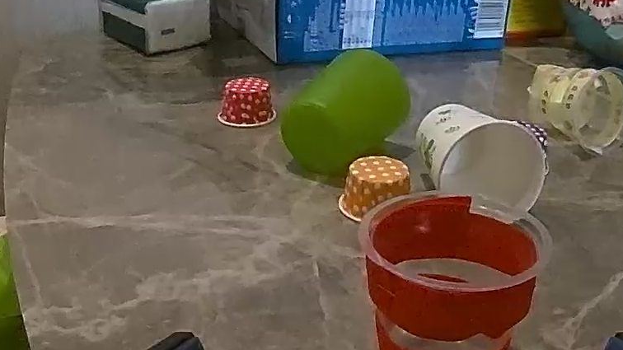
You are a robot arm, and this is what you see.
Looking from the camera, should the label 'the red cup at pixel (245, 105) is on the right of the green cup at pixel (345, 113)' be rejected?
Yes

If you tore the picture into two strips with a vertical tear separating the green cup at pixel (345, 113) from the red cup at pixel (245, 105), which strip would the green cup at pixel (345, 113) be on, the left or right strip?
Right

